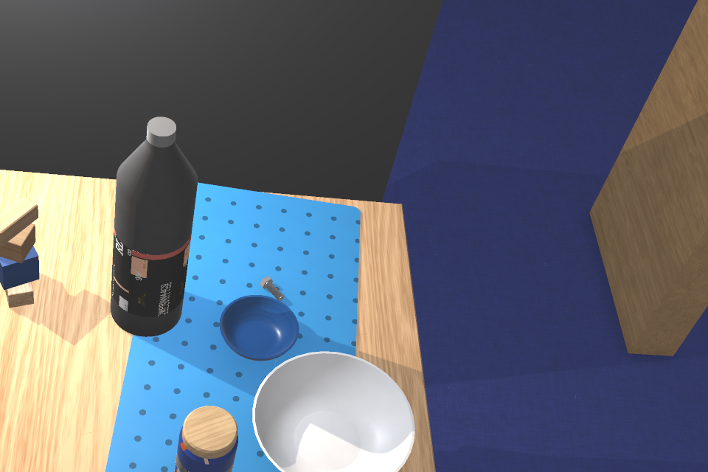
Which is farther away in this picture, the bowl at pixel x=332, y=416 or point x=73, y=102?

point x=73, y=102

Is it the bottle at pixel x=152, y=233 or the bolt at pixel x=271, y=287 that's farther from the camera?

bolt

More than 3 m between the camera and point x=266, y=321?

Nope

